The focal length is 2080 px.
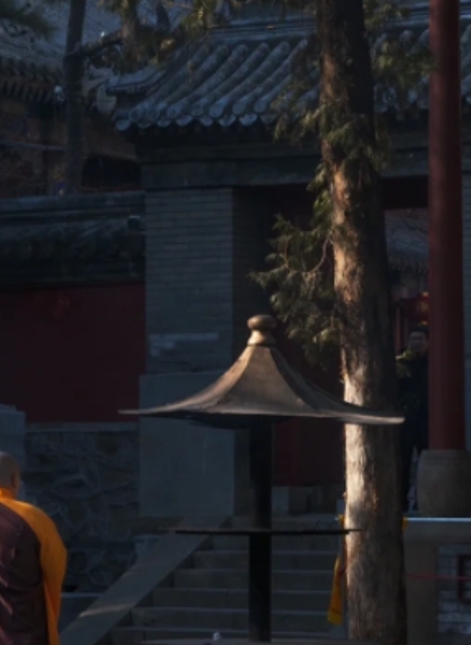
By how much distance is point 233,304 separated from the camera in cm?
1715

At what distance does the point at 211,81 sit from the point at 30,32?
24.9 ft

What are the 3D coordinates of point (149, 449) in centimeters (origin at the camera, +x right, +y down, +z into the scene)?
(-71, 105, 1713)

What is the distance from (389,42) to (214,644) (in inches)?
171

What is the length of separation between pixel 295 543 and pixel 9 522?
286 inches

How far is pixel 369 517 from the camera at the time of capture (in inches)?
372

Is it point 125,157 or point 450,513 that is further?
point 125,157

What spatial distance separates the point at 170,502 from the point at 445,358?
17.2 feet

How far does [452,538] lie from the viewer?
12203 millimetres

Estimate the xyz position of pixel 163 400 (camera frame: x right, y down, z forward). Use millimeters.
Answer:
(-598, 646, 17322)

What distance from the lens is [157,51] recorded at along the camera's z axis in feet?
39.7

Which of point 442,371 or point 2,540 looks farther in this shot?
point 442,371

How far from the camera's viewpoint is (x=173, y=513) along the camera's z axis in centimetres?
1696

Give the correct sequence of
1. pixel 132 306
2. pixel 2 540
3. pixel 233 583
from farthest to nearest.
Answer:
pixel 132 306
pixel 233 583
pixel 2 540

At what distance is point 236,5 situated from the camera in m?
10.7

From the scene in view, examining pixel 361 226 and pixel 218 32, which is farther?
pixel 218 32

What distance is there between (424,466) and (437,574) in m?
0.65

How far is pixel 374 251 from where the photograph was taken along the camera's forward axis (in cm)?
958

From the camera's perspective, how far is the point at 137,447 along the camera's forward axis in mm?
18019

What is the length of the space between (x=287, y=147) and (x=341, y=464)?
3301 millimetres

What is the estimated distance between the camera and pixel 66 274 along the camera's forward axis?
743 inches

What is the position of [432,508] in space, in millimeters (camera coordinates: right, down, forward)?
(1158, 1096, 12258)

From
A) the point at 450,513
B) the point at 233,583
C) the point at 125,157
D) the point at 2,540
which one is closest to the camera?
the point at 2,540
